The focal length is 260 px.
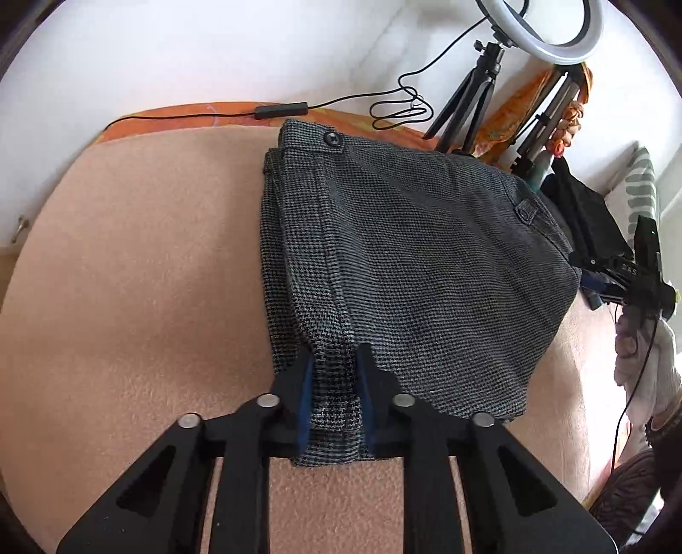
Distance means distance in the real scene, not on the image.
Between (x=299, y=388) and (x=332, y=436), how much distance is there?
0.044m

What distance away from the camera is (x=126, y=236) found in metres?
0.151

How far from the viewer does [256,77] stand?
271mm

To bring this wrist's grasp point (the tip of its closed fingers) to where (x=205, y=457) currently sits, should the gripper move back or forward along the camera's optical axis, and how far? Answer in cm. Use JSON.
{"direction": "back", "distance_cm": 7.3}

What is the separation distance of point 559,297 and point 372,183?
221 millimetres

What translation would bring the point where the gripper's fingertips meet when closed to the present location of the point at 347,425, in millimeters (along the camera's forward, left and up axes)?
(-21, -6, -32)

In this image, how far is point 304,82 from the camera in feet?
0.957

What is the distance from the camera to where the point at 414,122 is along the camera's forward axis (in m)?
0.366

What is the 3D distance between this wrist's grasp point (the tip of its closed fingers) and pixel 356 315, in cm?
2.2

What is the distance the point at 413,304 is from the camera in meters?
0.160

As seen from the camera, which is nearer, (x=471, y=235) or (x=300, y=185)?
(x=300, y=185)

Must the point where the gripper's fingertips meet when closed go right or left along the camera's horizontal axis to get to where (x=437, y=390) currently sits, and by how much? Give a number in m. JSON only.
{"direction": "right", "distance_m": 0.059}

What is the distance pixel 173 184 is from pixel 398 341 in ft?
0.720

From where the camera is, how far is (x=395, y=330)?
0.479 ft

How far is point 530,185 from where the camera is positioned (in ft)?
1.178

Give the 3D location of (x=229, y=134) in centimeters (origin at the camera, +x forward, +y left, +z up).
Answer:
(24.1, 11.8, 16.6)

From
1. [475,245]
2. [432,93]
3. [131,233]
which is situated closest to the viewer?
[131,233]

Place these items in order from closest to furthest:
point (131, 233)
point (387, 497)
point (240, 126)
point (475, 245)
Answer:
point (387, 497) → point (131, 233) → point (475, 245) → point (240, 126)

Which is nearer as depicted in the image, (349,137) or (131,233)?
(131,233)

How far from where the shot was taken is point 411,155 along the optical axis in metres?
0.244

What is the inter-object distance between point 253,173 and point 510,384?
0.268 m

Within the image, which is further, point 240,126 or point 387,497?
point 240,126

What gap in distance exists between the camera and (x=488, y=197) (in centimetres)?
26.4

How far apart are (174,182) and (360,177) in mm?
165

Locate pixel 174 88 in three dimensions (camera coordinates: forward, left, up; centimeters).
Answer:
(24.5, 23.5, 28.2)

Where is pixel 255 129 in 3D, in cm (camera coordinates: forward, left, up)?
(25.5, 9.3, 17.7)

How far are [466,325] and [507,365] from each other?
46 mm
